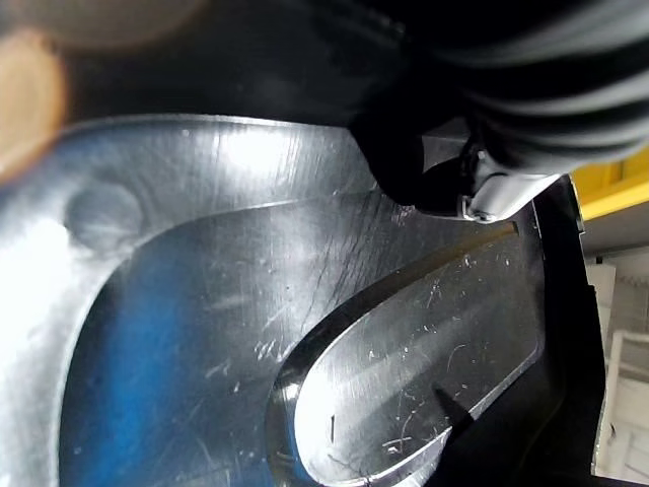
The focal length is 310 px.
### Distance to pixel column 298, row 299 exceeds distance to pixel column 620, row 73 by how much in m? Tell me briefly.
0.046 meters.

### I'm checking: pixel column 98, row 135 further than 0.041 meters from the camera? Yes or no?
yes

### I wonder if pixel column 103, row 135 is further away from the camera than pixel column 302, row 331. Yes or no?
no

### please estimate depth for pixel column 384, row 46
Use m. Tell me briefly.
Estimated at 0.098 meters.

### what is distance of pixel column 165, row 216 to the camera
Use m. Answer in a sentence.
The depth is 0.096 meters.

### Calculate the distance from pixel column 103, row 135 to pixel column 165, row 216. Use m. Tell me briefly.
Somewhere around 0.027 meters.

